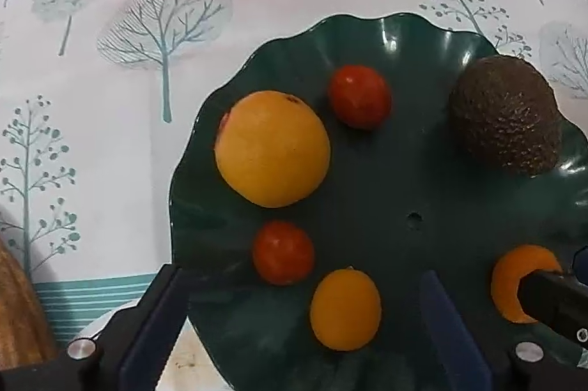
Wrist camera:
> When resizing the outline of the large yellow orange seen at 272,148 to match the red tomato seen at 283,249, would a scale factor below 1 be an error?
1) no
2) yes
1
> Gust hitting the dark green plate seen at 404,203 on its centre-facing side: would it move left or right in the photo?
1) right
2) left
1
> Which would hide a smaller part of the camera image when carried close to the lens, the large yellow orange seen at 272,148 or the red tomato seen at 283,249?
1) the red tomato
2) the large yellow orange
1
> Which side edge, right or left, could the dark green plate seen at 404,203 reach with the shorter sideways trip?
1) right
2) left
1
